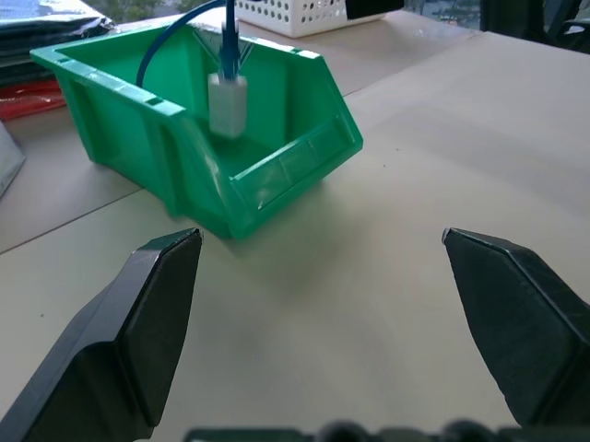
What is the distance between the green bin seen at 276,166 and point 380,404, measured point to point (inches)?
4.8 inches
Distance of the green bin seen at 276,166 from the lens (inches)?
7.6 inches
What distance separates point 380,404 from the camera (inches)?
5.6 inches
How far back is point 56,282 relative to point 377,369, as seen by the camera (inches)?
1.1 inches
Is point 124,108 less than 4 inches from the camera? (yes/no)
No
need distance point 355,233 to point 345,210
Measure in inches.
0.9 inches
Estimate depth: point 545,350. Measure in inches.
2.6 inches
